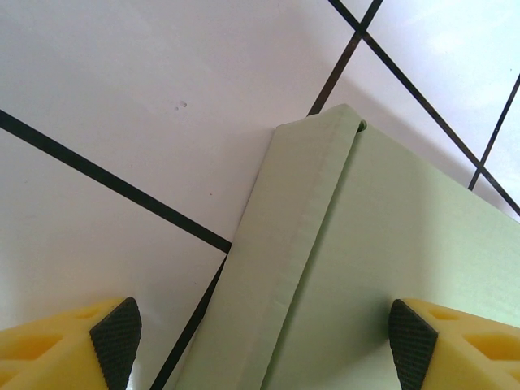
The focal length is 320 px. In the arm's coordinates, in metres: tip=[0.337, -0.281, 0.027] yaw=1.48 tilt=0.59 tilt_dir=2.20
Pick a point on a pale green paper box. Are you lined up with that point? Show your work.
Pale green paper box: pixel (353, 225)
Going straight down, the gripper lands at: (263, 313)
Offset right in the image: about 0.020 m
Offset up in the image: about 0.027 m
Image right, in the arm's axes = (cos(yaw), sin(yaw)) = (cos(1.48), sin(1.48)) = (0.091, 0.996)
Image up, in the arm's axes = (-sin(yaw), cos(yaw)) = (-0.996, 0.091)
Move = offset right * image right + offset up * image up = 0.020 * (0.091, 0.996) + 0.027 * (-0.996, 0.091) = (-0.025, 0.022) m
Goal = tip + move = (0.337, -0.281) + (-0.025, 0.022) = (0.312, -0.259) m
Length of the move = sqrt((-0.025)^2 + 0.022^2) = 0.033 m
Lined up (within 0.02 m)? 0.033 >= 0.02, so no
